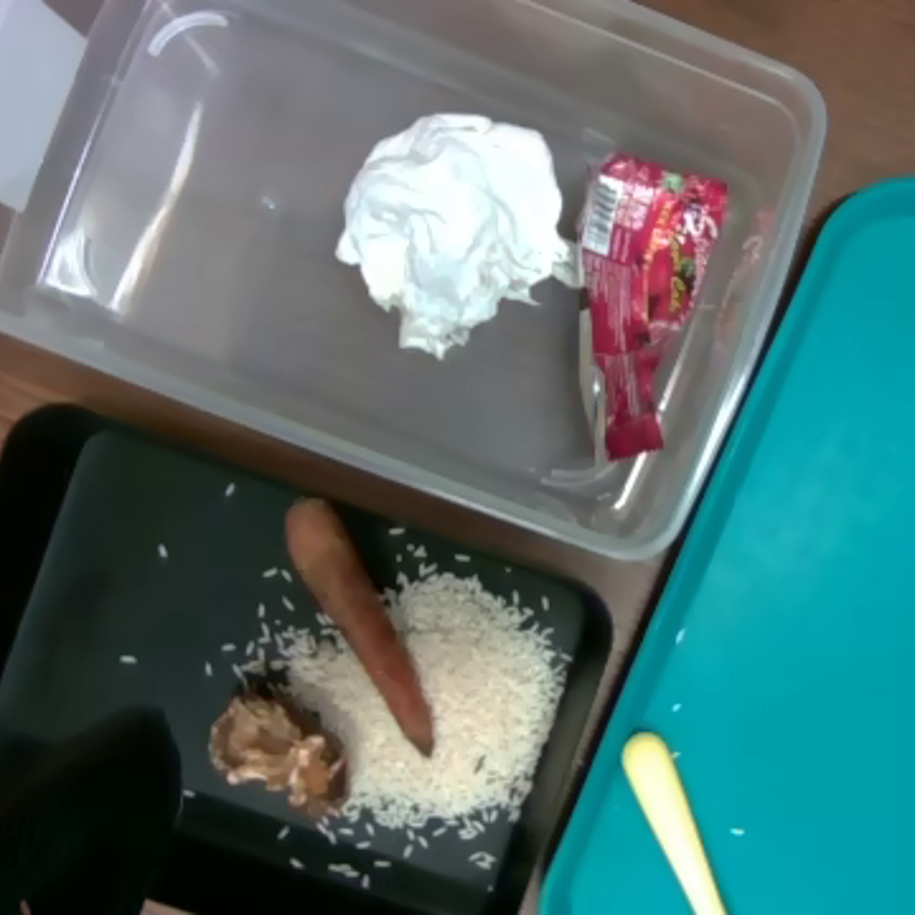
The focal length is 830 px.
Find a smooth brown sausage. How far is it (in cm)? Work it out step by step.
Position in the image: (321, 545)
Opposite edges: (296, 503), (429, 752)
Apparent size = √((429 - 296)² + (752 - 503)²) = 282 px
Actual size ≈ 12.6 cm
Distance = focal length × actual size / apparent size = 830 × 12.6 / 282 = 37.1 cm
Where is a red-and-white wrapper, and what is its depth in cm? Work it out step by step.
Position in the image: (654, 212)
Opposite edges: (595, 429), (665, 169)
Apparent size = √((665 - 595)² + (429 - 169)²) = 269 px
Actual size ≈ 12.0 cm
Distance = focal length × actual size / apparent size = 830 × 12.0 / 269 = 37.0 cm
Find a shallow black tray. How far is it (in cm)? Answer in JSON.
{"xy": [72, 598], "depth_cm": 38.1}
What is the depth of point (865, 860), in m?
0.391
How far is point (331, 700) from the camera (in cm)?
38.0
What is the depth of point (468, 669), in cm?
38.3
